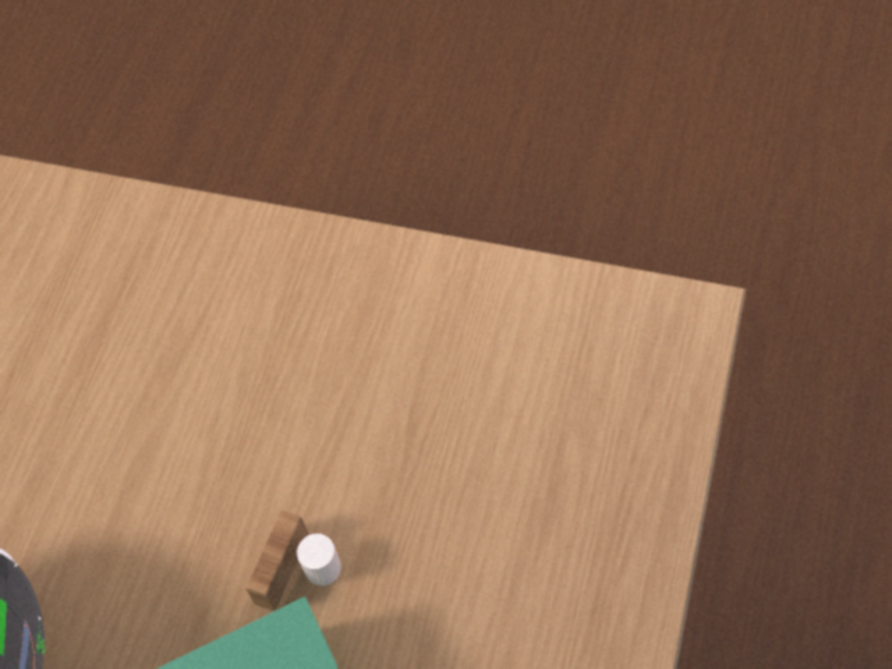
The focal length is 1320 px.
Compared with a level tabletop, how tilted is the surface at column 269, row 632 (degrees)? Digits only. 0
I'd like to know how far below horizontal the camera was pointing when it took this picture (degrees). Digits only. 59
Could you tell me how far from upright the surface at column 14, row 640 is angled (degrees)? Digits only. 31
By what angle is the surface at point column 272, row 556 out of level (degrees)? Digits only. 1
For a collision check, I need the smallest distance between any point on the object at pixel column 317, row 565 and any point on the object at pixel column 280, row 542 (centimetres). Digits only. 0.6
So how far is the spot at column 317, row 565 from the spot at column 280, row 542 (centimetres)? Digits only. 2.6
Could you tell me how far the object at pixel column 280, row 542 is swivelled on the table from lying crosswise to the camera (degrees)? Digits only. 70
